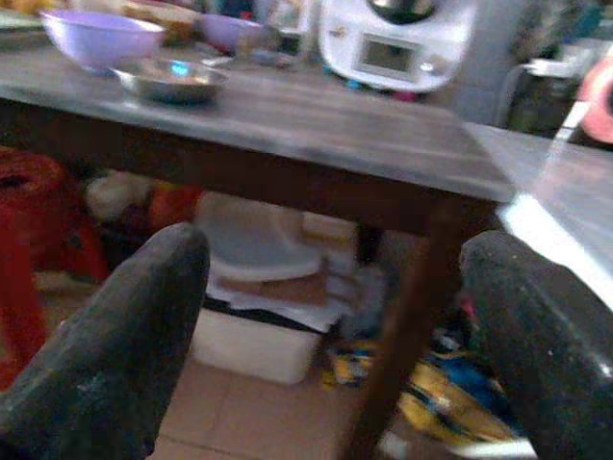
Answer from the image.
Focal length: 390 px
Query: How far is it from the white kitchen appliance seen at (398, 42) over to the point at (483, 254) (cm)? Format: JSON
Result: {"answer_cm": 75.4}
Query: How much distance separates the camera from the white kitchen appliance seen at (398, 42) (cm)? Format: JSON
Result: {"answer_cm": 73.4}
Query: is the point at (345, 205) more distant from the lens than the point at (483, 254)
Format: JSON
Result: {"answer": true}
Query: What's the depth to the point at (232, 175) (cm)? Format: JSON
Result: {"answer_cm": 46.2}
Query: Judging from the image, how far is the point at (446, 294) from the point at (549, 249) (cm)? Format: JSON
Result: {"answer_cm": 16.8}
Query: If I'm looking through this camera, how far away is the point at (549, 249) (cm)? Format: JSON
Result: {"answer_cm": 35.7}
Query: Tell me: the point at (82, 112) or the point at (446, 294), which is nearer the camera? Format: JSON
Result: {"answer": "point at (82, 112)"}
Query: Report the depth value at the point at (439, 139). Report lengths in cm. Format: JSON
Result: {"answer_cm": 53.0}
